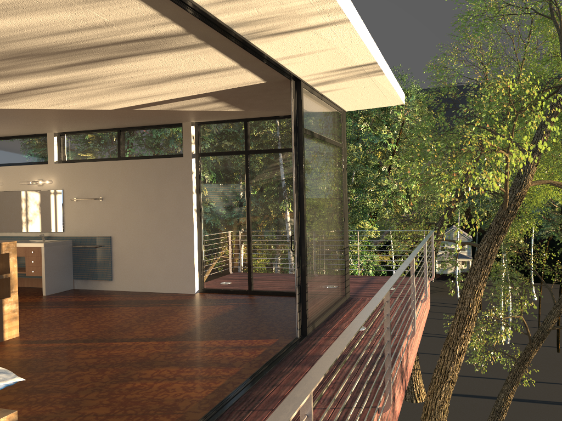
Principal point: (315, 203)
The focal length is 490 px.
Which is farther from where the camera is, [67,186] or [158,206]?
[67,186]

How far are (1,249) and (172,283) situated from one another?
8.58 ft

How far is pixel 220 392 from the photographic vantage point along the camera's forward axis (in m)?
3.39

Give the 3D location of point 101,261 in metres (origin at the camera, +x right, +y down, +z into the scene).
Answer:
(-3.27, 0.90, 7.43)

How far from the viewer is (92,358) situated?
13.7ft

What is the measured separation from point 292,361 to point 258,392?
0.66 meters

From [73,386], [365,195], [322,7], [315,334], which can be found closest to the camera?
[322,7]

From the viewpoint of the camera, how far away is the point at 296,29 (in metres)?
3.50

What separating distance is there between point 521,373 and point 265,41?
1299cm

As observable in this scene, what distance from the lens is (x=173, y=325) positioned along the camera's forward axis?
17.1 feet

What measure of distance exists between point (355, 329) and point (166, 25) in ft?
7.27

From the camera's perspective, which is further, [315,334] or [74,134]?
[74,134]

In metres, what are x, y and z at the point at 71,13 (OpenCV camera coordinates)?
(-1.36, -1.06, 2.71)

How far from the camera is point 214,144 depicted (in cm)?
697

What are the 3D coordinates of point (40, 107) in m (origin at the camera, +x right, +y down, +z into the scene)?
(-2.38, -0.83, 4.22)

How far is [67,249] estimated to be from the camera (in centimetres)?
748

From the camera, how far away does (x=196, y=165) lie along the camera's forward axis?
278 inches

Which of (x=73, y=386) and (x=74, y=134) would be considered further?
(x=74, y=134)

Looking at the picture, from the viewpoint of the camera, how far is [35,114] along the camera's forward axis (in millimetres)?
4680

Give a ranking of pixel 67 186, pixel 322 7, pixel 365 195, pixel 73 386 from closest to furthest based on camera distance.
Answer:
pixel 322 7, pixel 73 386, pixel 67 186, pixel 365 195

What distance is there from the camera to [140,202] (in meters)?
7.22

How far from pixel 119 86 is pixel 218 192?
306 centimetres

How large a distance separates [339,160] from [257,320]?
219cm
